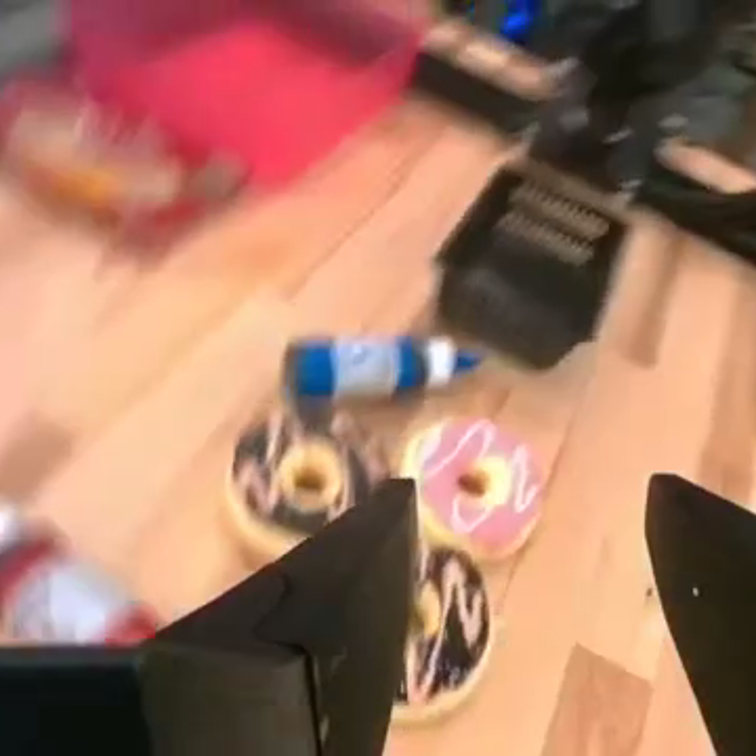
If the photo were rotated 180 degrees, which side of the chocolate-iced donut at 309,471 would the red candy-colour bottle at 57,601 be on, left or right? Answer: right
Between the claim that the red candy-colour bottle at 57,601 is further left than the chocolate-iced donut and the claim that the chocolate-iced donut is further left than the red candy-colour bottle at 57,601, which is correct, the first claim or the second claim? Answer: the first claim
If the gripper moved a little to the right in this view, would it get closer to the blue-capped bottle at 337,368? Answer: no
